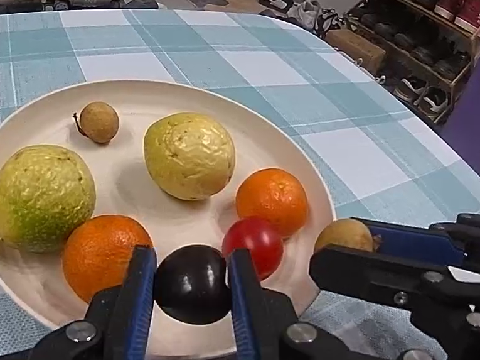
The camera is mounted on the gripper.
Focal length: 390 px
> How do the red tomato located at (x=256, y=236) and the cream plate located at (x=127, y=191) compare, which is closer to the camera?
The red tomato.
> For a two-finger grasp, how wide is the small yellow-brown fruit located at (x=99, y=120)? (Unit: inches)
1.0 in.
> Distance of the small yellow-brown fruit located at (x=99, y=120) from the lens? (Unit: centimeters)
23.2 cm.
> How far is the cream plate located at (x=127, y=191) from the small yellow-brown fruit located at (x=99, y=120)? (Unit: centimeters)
4.8 cm.
